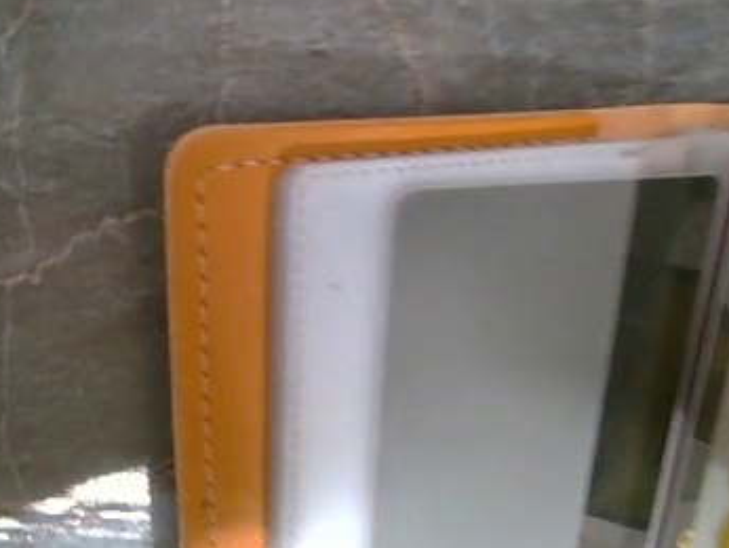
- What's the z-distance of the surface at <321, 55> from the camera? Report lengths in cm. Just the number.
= 9.9
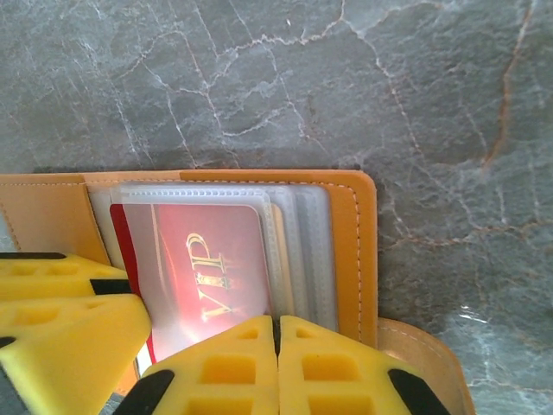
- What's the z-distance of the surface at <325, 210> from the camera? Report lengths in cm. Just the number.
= 8.2
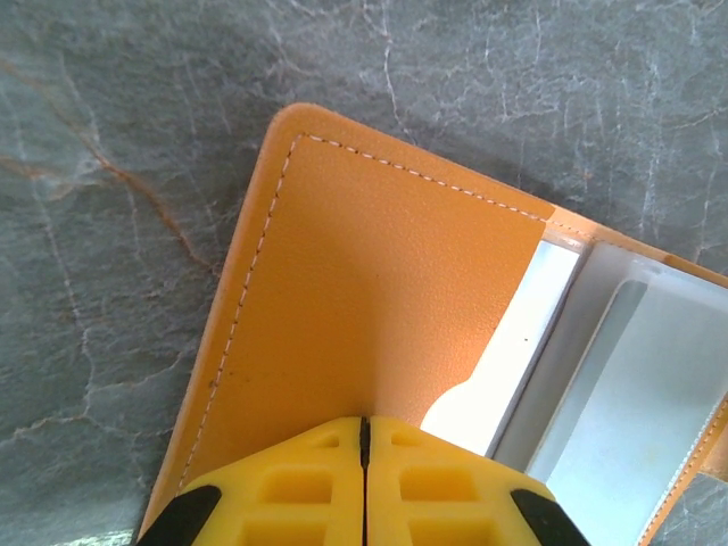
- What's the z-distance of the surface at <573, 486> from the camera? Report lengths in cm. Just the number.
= 11.2
